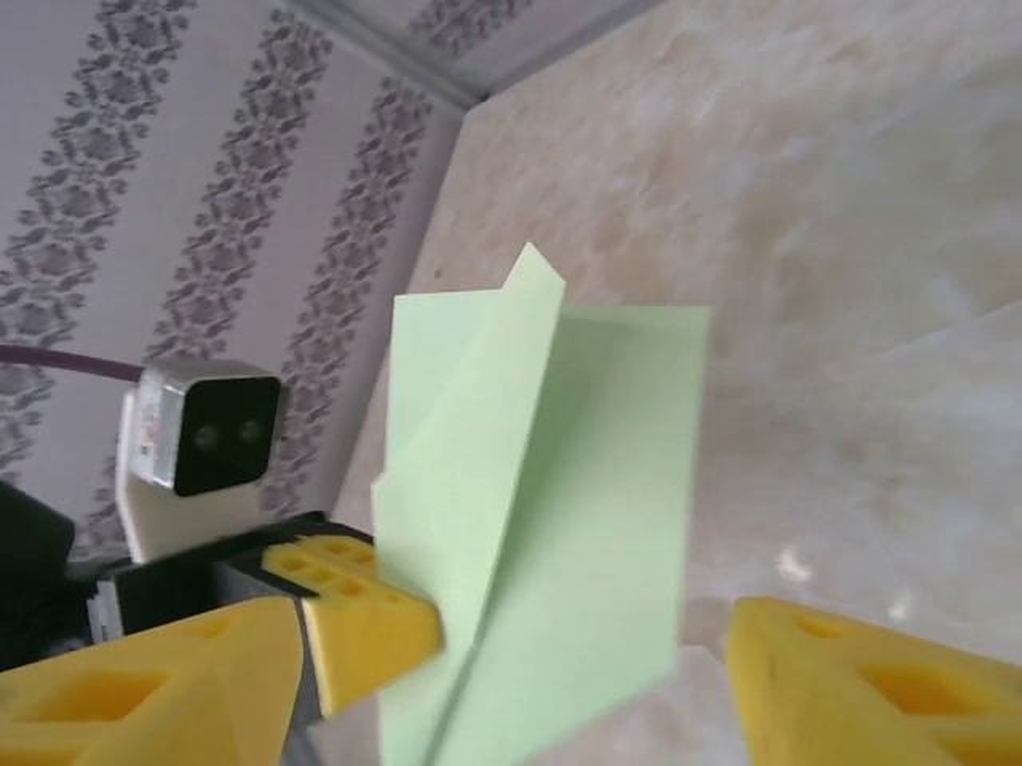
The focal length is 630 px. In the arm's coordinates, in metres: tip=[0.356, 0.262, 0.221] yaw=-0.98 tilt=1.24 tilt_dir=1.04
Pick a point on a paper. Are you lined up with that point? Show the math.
Paper: pixel (543, 527)
Where the gripper would land if lowered straight down: (1008, 712)
Gap right in the picture ≈ -0.040 m
Gap up in the picture ≈ 0.036 m
Picture right, in the arm's axes = (cos(yaw), sin(yaw)) = (cos(-0.98), sin(-0.98)) = (0.557, -0.830)
Picture up, in the arm's axes = (-sin(yaw), cos(yaw)) = (0.830, 0.557)
Move = gap right × picture right + gap up × picture up = -0.040 × (0.557, -0.830) + 0.036 × (0.830, 0.557) = (0.008, 0.053) m
Goal = tip + move = (0.356, 0.262) + (0.008, 0.053) = (0.364, 0.315) m
Distance to move = √(0.008² + 0.053²) = 0.054 m
Lined up (within 0.02 m)? 0.054 ≥ 0.02, so no
